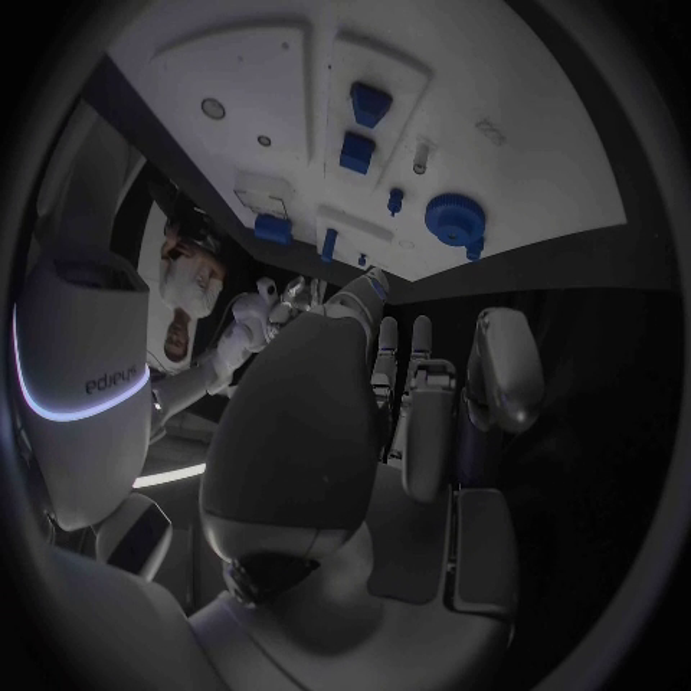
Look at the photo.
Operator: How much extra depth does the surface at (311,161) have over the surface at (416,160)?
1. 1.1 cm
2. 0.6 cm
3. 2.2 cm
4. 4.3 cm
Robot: 4. 4.3 cm
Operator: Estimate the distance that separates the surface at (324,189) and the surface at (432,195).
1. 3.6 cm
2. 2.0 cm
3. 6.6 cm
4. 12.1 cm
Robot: 4. 12.1 cm
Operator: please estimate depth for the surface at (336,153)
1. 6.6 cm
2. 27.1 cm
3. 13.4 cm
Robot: 3. 13.4 cm
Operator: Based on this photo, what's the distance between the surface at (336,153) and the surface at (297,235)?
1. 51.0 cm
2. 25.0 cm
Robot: 2. 25.0 cm
